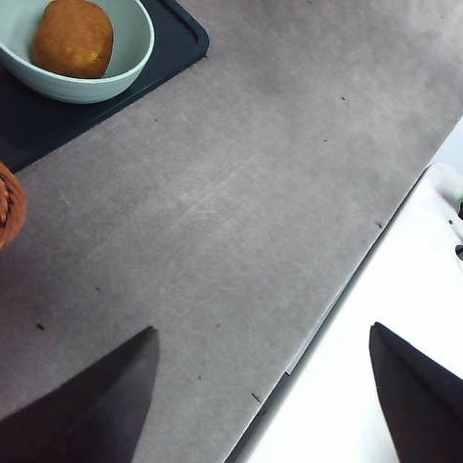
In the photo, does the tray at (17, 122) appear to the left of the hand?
yes
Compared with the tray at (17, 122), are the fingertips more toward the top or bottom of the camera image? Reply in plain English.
The fingertips are closer to the bottom edge than the tray at (17, 122).
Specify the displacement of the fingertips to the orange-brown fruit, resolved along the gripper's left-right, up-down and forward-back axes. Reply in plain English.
I'd say 14.6cm to the left, 9.1cm up and 25.6cm forward.
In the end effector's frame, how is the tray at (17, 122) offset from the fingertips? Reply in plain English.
The hand-frame displacement from the fingertips to the tray at (17, 122) is 19.0cm to the left, 3.1cm up and 23.9cm forward.
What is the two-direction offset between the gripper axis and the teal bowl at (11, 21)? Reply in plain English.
Move the gripper 20.1cm to the left and 10.5cm up.
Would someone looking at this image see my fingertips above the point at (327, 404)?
Yes.
